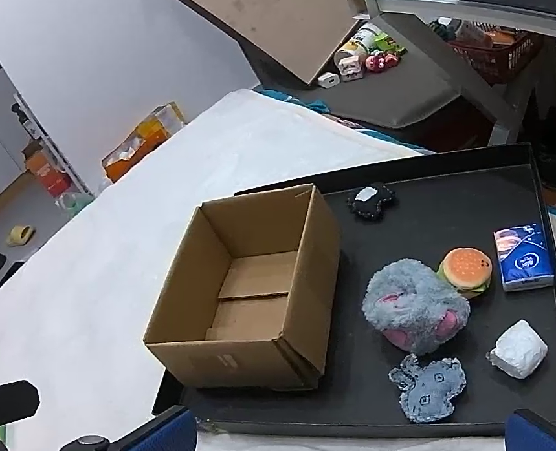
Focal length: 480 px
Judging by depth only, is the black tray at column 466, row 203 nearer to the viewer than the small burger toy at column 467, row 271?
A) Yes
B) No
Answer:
B
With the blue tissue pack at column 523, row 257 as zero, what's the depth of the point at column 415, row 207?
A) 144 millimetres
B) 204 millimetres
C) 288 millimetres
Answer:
A
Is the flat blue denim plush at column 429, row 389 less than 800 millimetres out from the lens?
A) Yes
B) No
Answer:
A
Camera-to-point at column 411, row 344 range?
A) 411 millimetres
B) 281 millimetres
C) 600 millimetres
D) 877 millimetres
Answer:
A
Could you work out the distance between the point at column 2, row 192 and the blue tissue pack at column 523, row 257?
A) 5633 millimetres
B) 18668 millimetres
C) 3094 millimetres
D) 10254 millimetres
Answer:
C
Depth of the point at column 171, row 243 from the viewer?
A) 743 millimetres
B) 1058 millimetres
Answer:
A
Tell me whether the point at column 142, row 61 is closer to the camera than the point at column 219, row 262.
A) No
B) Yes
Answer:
A
